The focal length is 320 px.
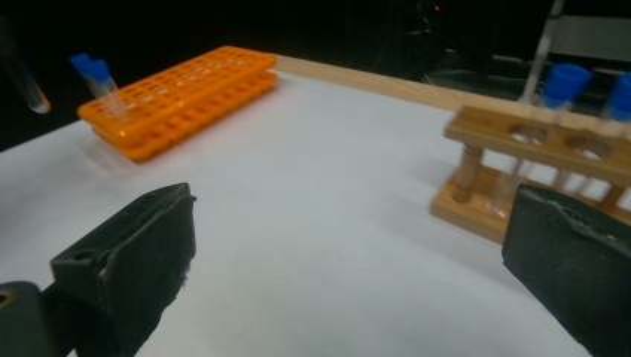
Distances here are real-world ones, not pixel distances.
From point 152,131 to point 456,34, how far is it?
1.913m

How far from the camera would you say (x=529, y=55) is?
5.702 ft

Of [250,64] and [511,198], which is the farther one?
[250,64]

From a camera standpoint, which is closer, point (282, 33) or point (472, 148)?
point (472, 148)

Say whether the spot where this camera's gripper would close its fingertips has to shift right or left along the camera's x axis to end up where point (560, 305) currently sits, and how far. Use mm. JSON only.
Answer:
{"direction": "right", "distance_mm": 45}

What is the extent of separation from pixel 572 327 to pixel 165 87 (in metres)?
0.460

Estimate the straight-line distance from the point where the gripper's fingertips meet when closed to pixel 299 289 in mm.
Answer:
137

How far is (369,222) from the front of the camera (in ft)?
0.880

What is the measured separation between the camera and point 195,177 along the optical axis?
0.344 m

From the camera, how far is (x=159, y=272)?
7.1 centimetres

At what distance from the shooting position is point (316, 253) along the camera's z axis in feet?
0.824

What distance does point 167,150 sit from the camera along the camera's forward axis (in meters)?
0.390

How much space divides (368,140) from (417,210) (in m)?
0.114

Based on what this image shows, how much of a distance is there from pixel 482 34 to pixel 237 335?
174.5 cm

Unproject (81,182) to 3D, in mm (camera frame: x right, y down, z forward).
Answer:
(-263, 4, 361)

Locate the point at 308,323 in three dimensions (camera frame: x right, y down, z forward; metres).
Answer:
(-0.003, 0.094, 0.210)

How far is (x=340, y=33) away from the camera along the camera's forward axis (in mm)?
1482

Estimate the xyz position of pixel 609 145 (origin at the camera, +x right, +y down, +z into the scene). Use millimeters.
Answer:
(159, -18, 173)

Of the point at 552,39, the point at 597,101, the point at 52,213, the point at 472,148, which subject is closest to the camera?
the point at 472,148

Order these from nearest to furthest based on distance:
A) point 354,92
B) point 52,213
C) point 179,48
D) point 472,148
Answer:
point 472,148 < point 52,213 < point 354,92 < point 179,48

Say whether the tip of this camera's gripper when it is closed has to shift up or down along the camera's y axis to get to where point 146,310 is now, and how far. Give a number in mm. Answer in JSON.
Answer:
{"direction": "down", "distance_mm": 19}

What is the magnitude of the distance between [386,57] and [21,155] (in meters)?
1.461

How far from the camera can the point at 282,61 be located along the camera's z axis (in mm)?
631

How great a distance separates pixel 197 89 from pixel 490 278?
37.6 cm

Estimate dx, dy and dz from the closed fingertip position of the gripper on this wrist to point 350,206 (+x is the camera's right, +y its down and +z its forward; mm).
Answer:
(23, 16, 174)

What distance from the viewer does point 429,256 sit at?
0.777ft
